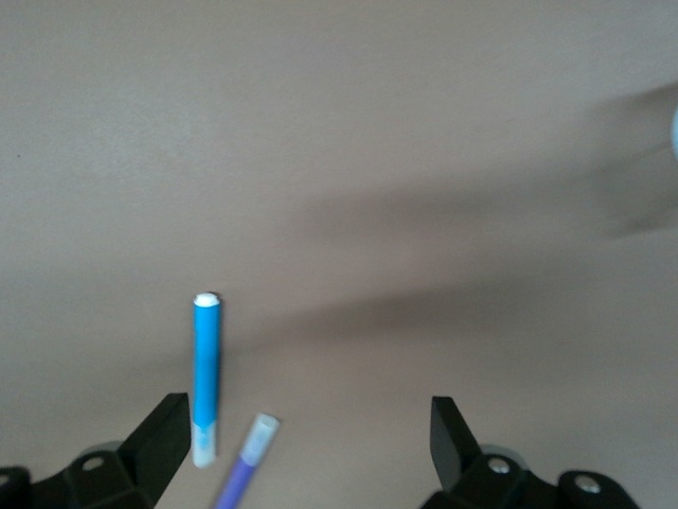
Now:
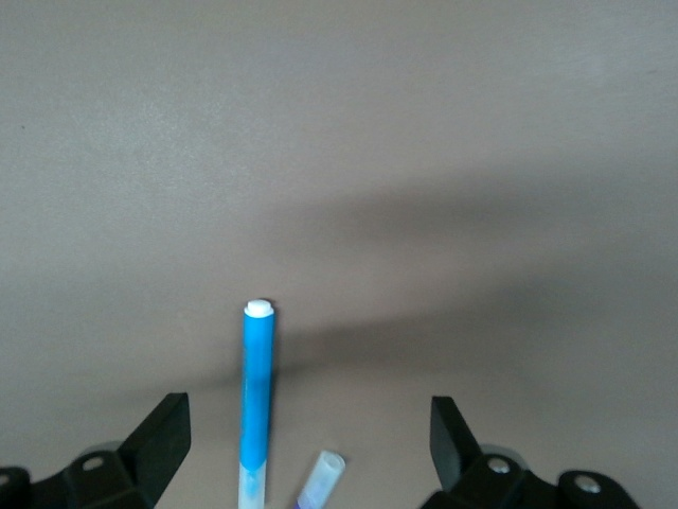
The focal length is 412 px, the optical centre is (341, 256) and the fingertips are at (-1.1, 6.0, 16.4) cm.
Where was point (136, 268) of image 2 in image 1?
[110, 267]
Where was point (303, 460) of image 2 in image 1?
[245, 421]
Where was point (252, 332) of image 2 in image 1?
[201, 319]
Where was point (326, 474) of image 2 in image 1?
[262, 432]
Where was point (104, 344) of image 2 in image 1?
[82, 328]
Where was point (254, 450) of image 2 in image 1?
[204, 412]
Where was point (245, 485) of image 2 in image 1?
[197, 439]
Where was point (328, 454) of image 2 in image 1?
[264, 416]
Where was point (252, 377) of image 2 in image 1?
[201, 355]
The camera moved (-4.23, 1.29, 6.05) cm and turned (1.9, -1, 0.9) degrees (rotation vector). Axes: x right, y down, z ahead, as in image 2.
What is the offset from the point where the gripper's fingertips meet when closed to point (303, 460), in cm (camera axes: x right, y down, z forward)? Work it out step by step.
Same point in image 1: (245, 421)
Lens distortion: small
With the camera's turn undone = (245, 421) rotated by (-1.9, 1, -0.9) degrees = (254, 438)
Disparity in x = 254 - 303 = -49 px
Pixels from centre = 254 - 341 = -87 px
Depth = (focal length · move right - pixels from centre · move ahead) / disparity = (412 · (-4.23) - (-87) · 6.05) / (-49) = (-1742.76 - (-526.35)) / (-49) = -1216.41 / (-49) = 24.8 cm
Right of the camera ≈ -2.3 cm
Down from the camera ≈ 12.5 cm
From the fingertips = (right, down, depth) - fingertips = (-2.3, 12.5, 24.8) - (-1.1, 6.0, 16.4) = (-1.2, 6.5, 8.4) cm
Between the fingers? no
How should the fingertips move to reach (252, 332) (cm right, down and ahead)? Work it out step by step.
Same point in image 1: (201, 319)
Lens distortion: small
With the camera's turn undone = (201, 319) rotated by (-1.9, 1, -0.9) degrees = (209, 335)
Disparity in x = 209 - 252 = -43 px
Pixels from centre = 209 - 341 = -132 px
Depth = (focal length · move right - pixels from centre · move ahead) / disparity = (412 · (-4.23) - (-132) · 6.05) / (-43) = (-1742.76 - (-798.6)) / (-43) = -944.16 / (-43) = 22.0 cm
Right of the camera = (x - centre x) · depth / focal length = (252 - 341) · 22.0 / 412 = -4.8 cm
Down from the camera = (y - centre y) · depth / focal length = (332 - 256) · 22.0 / 412 = 4.1 cm
From the fingertips = (right, down, depth) - fingertips = (-4.8, 4.1, 22.0) - (-1.1, 6.0, 16.4) = (-3.7, -1.9, 5.6) cm
Between the fingers? no
